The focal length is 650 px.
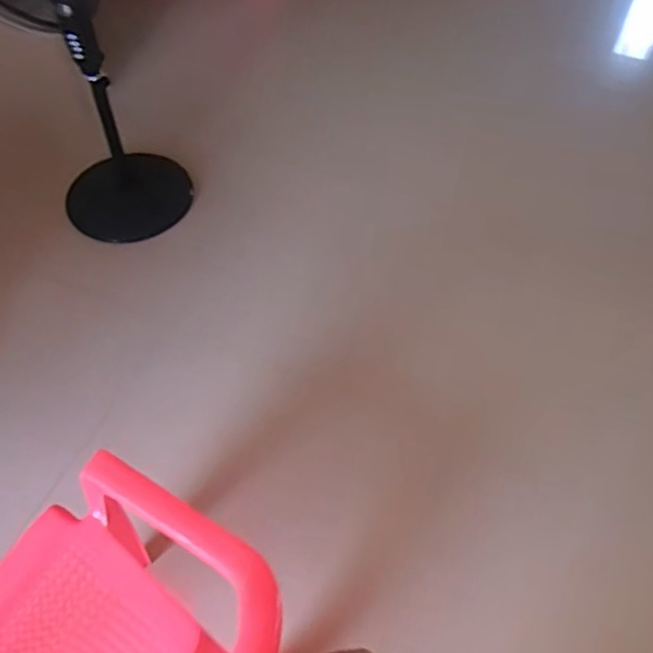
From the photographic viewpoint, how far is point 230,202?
2.077 m

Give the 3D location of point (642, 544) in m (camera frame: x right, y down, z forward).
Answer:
(0.845, 0.582, 1.803)

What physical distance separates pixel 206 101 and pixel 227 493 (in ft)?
4.236

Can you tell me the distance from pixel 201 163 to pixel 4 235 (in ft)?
2.161

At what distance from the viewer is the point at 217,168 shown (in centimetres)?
212.4

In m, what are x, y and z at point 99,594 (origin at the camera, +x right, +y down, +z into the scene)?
(-0.356, 0.416, 1.018)

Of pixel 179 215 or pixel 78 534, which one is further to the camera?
pixel 179 215

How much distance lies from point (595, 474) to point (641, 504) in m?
0.144

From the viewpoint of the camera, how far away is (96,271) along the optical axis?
1.989 meters

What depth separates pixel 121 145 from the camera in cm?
197.2

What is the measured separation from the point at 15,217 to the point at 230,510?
3.862ft

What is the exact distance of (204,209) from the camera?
6.858ft

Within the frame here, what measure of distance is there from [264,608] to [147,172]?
158.7cm

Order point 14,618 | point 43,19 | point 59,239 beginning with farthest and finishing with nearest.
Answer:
point 59,239 > point 43,19 > point 14,618

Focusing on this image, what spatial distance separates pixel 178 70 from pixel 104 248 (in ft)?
2.179

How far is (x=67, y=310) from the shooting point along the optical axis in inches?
76.90

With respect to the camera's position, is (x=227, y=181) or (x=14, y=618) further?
(x=227, y=181)

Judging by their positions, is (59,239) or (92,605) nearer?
(92,605)

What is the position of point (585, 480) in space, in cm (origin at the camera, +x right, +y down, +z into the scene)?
(70.4, 41.7, 181.9)

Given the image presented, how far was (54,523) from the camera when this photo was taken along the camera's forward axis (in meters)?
1.025

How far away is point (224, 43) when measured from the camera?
2.076 metres

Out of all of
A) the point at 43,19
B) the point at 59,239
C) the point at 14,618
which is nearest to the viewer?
the point at 14,618

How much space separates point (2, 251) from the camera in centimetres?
198.3
